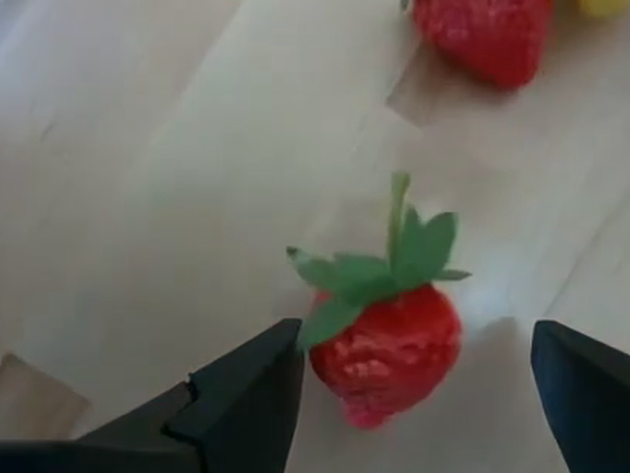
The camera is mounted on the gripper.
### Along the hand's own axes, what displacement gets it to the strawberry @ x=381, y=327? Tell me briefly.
Head 0.9 cm to the left, 1.0 cm up and 1.3 cm back.

